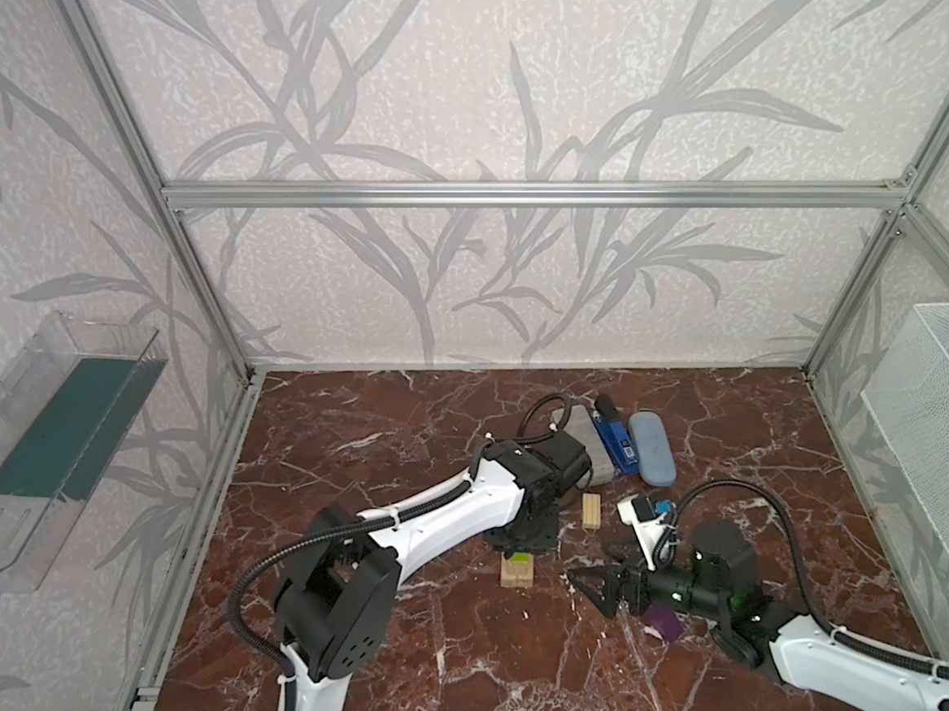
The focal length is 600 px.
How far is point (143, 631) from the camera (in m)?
0.943
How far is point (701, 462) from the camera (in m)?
1.091
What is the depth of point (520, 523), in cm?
72.5
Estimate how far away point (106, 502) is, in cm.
86.8
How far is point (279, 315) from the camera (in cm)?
117.7
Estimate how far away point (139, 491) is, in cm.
94.4
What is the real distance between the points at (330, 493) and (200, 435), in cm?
30.4
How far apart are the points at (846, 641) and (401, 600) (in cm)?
60.4
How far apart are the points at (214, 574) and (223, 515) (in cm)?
11.2
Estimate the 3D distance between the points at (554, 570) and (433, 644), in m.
0.217
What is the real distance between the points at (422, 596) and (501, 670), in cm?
16.5
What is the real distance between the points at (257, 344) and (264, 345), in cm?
1.4
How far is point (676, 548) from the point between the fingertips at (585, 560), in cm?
13.3
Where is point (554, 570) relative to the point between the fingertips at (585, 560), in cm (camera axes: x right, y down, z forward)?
-3.3, 4.7, 12.8
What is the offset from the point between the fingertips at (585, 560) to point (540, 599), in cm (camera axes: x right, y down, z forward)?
-5.7, 8.3, 9.9
